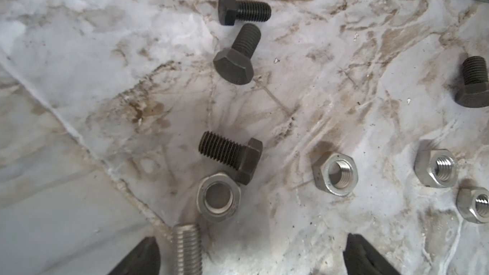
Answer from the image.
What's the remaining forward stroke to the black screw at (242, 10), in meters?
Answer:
approximately 0.095 m
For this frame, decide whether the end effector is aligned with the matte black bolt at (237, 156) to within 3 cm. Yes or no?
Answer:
yes
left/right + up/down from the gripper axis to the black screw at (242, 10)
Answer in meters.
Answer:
left: 0.007 m, up: 0.073 m
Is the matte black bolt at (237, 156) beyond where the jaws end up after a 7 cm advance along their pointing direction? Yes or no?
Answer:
no
